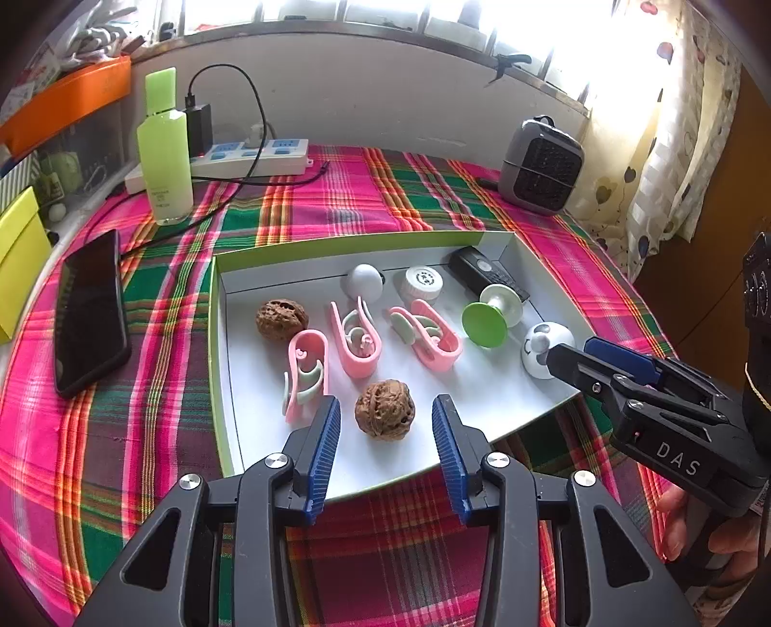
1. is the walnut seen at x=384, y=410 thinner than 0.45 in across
No
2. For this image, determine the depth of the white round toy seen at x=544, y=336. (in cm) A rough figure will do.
Its depth is about 18 cm.
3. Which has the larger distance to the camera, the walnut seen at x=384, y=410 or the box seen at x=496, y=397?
It would be the box.
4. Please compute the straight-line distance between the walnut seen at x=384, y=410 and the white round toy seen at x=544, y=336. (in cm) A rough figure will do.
Roughly 13 cm in a straight line.
